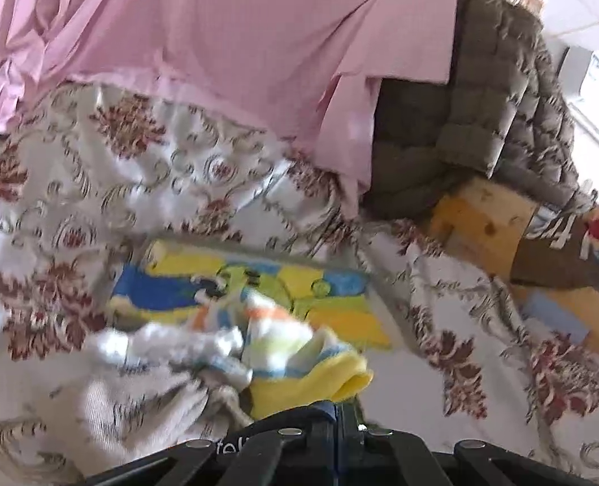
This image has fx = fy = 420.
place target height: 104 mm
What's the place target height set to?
The place target height is 104 mm.
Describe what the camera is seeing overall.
A bed-like surface is covered in white fabric with a dark red floral and scroll pattern. On it are a shallow rectangular item with a blue and yellow cartoon-style inside and a pile of crumpled cloths in front. Pink fabric and a dark quilted item hang at the back, and black gripper parts show at the bottom edge.
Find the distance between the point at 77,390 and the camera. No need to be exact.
9 inches.
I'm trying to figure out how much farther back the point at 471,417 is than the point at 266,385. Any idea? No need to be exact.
5 inches.
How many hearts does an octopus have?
Three hearts
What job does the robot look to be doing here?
Probably sorting or picking up cloths
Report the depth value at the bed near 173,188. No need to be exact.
25 inches.
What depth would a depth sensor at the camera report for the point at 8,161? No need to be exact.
21 inches.
